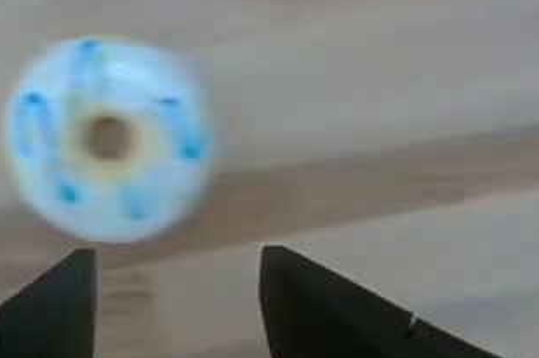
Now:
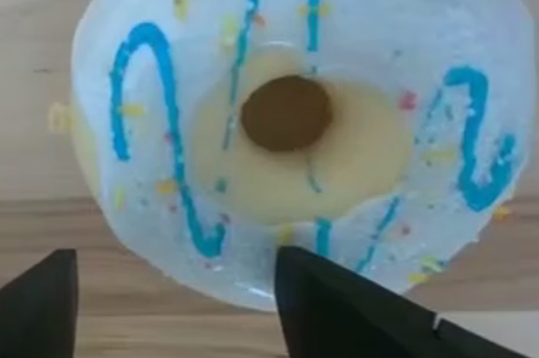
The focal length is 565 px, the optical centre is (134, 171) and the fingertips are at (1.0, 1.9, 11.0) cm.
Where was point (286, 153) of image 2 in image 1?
[109, 150]
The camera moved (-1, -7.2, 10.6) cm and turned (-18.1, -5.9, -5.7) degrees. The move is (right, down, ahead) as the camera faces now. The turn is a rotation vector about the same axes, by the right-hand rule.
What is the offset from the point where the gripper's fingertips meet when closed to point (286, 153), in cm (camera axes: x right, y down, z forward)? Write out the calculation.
Match in image 1: (109, 150)
Lens distortion: small
With the camera's turn undone = (109, 150) rotated by (18.1, 5.9, 5.7) degrees = (180, -37)
Disparity in y = -37 − 153 = -190 px
Pixels from centre = -37 − 171 = -208 px
Depth = (focal length × move down − pixels from centre × move ahead) ÷ disparity = (565 × (-7.2) − (-208) × 10.6) ÷ (-190) = (-4068 − (-2204.8)) ÷ (-190) = -1863.2 ÷ (-190) = 9.8 cm
Right of the camera = (x − centre x) × depth ÷ focal length = (286 − 134) × 9.8 ÷ 565 = 2.6 cm
Down from the camera = (y − centre y) × depth ÷ focal length = (153 − 171) × 9.8 ÷ 565 = -0.3 cm
From the fingertips = (right, down, depth) − fingertips = (2.6, -0.3, 9.8) − (1.0, 1.9, 11.0) = (1.6, -2.2, -1.2) cm
Would closing now pinch that exact spot? no
